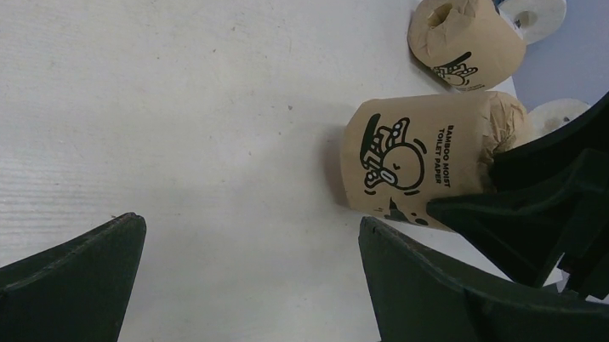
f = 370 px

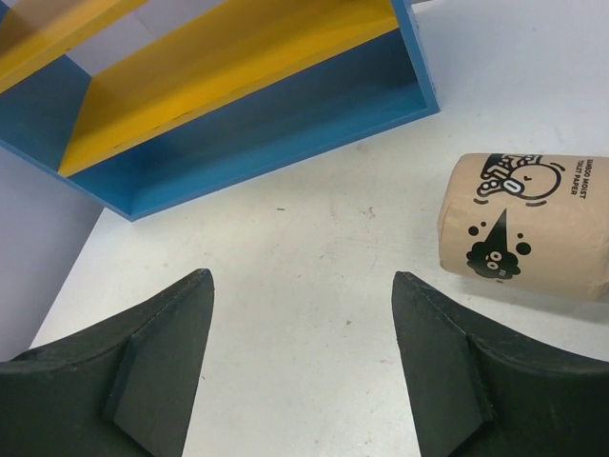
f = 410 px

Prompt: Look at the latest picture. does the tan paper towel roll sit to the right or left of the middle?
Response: right

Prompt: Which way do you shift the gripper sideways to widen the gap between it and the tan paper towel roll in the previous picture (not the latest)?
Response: left

